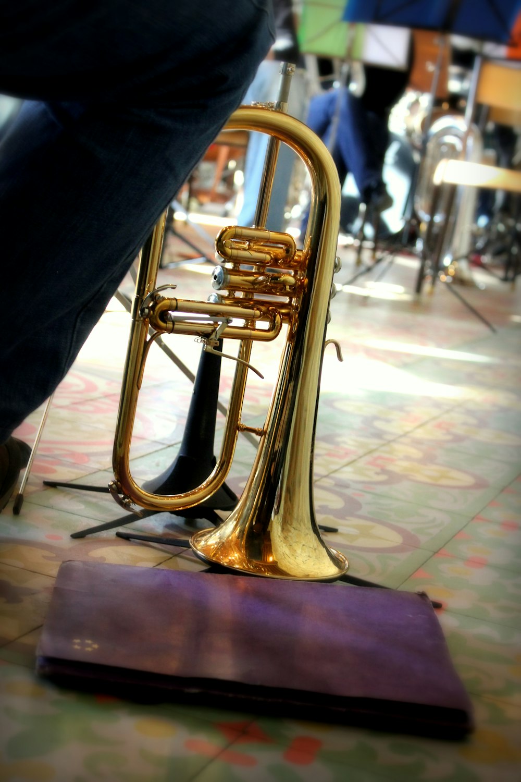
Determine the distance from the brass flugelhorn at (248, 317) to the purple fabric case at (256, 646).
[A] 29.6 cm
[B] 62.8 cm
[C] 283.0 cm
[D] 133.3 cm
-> A
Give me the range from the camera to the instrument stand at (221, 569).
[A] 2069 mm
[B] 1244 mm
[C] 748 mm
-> B
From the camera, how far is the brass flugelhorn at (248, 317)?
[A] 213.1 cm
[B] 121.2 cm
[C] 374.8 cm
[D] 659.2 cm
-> B
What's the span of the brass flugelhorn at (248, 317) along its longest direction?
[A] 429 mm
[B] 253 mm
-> A
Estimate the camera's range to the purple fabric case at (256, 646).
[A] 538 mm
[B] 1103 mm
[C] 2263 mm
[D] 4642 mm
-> B
